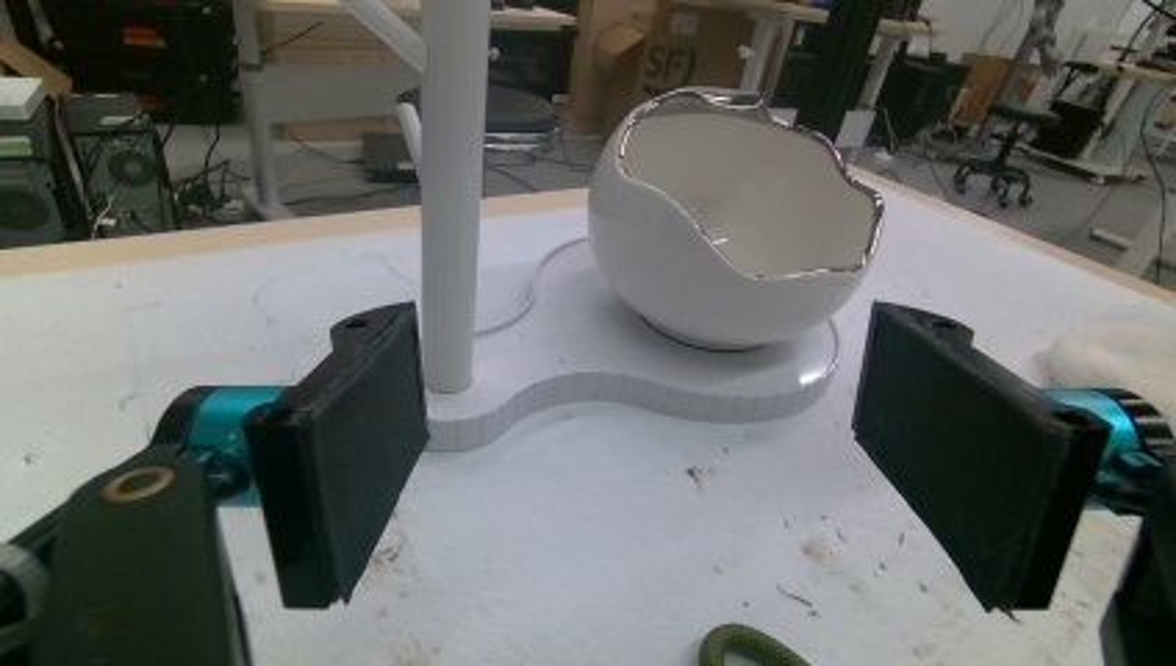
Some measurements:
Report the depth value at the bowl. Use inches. 13.4
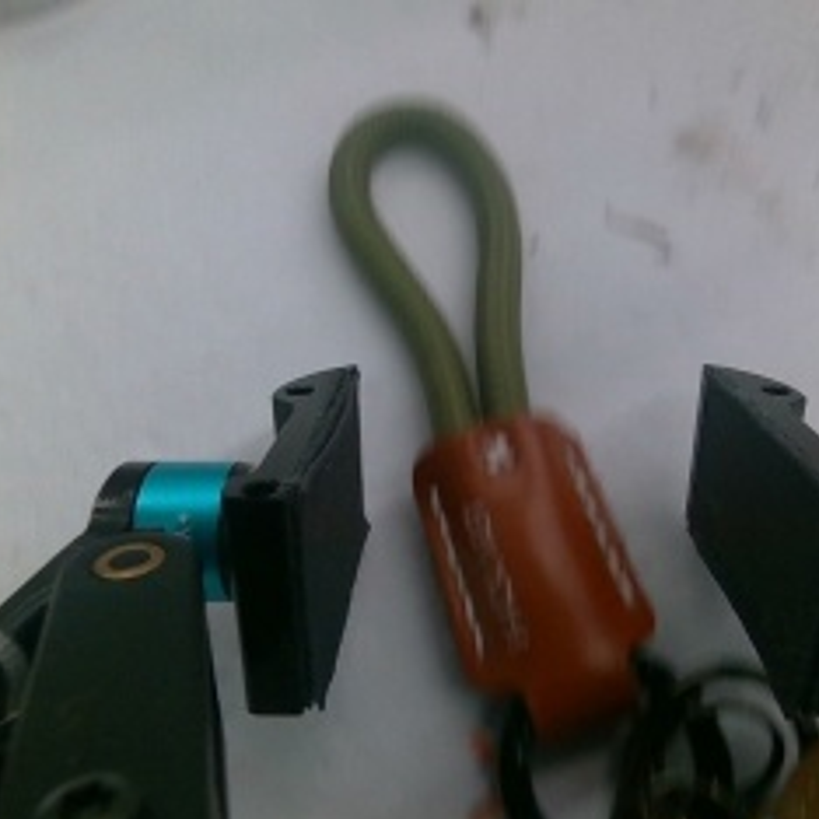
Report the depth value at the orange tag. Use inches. 3.9
